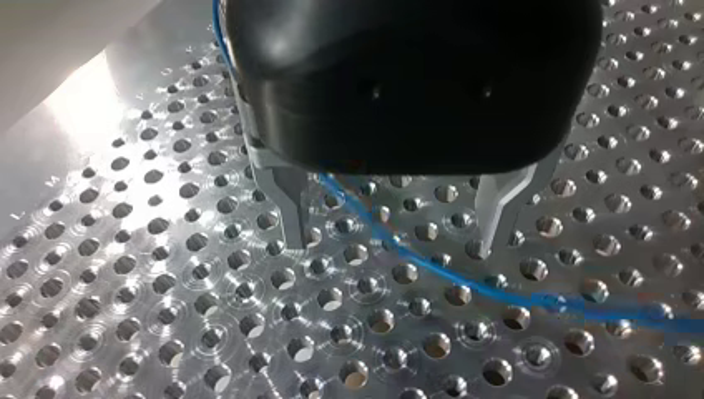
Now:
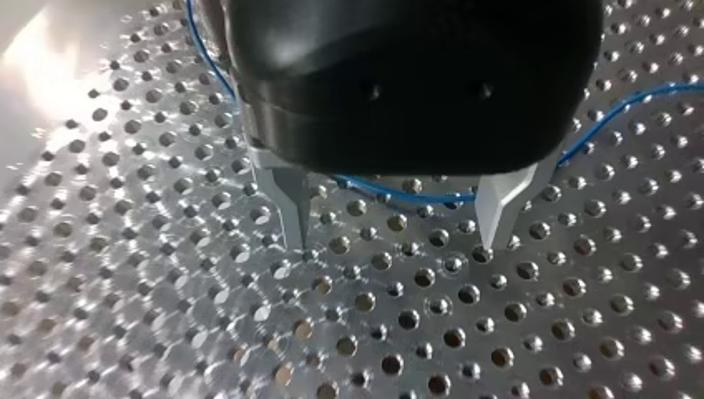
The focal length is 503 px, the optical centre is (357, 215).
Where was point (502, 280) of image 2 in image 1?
[609, 381]
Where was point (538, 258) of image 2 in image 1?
[660, 352]
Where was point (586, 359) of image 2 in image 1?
out of view
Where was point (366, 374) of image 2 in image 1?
out of view
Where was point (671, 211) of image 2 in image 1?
out of view
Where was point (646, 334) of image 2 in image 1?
out of view
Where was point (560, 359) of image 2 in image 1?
out of view
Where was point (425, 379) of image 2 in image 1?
out of view
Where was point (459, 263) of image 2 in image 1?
[545, 354]
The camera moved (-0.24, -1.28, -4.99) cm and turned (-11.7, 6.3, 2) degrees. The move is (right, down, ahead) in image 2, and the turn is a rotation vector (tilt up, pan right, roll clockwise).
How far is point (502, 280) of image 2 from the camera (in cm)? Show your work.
Match in image 1: (609, 381)
Lens distortion: small
Without the rotation = (609, 381) rotated by (11.7, -6.3, -2) degrees = (538, 261)
Parallax in x = 538 - 502 = 36 px
Pixels from centre = 538 - 357 = 181 px
Depth = (focal length * move right - pixels from centre * move ahead) / parallax = (503 * (-0.24) - 181 * (-4.99)) / 36 = (-120.72 - (-903.19)) / 36 = 782.47 / 36 = 21.7 cm
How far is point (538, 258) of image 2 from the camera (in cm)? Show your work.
Match in image 1: (660, 352)
Lens distortion: small
Without the rotation = (660, 352) rotated by (11.7, -6.3, -2) degrees = (584, 233)
Parallax in x = 584 - 538 = 46 px
Pixels from centre = 584 - 357 = 227 px
Depth = (focal length * move right - pixels from centre * move ahead) / parallax = (503 * (-0.24) - 227 * (-4.99)) / 46 = (-120.72 - (-1132.73)) / 46 = 1012.01 / 46 = 22.0 cm
